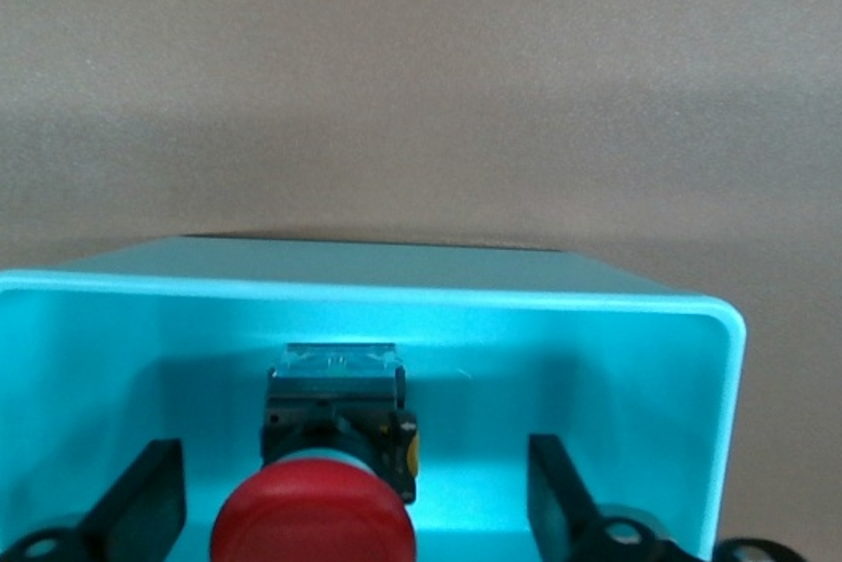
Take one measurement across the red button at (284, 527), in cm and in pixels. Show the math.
Real size ≈ 3.5 cm
Endpoints: (215, 527), (412, 527)
Size in pixels = 412 - 215 = 197 px
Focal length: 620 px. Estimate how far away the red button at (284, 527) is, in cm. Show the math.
Distance = focal length * real size / size in pixels = 620 * 3.5 / 197 = 11.0 cm
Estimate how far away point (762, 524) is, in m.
0.202
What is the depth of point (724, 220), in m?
0.185
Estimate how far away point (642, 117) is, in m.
0.179
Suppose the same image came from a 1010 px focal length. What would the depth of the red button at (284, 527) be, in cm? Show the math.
Distance = focal length * real size / size in pixels = 1010 * 3.5 / 197 = 17.9 cm
